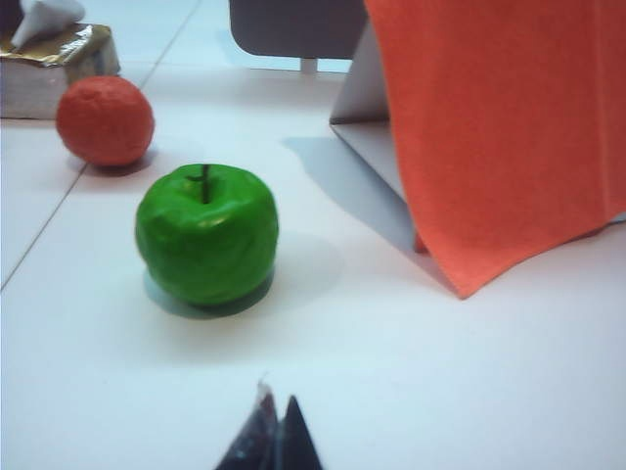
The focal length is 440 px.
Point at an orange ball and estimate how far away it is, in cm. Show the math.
Location: (104, 119)
Edge pixels: (104, 75), (104, 166)
Span in the image = 166 − 75 = 91 px
Physical span ≈ 7.1 cm
Distance from the camera = focal length × physical span / span in the image = 440 × 7.1 / 91 = 34.3 cm
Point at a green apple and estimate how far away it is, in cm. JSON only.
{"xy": [207, 232], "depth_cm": 22.7}
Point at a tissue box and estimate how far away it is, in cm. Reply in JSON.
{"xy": [54, 64], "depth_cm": 41.4}
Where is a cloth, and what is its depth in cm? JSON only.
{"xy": [498, 127], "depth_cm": 28.9}
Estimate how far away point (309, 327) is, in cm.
25.9
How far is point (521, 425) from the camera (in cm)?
21.8
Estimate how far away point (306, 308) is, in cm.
27.0
